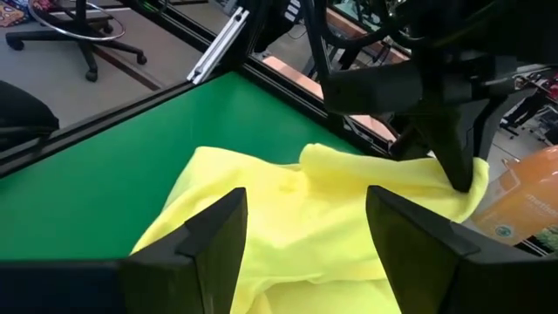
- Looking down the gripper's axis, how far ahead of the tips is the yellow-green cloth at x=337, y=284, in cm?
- 11.1 cm
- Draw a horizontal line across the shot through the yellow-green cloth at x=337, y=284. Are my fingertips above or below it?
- above
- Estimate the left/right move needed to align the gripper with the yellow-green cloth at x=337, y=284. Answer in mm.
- right 46 mm
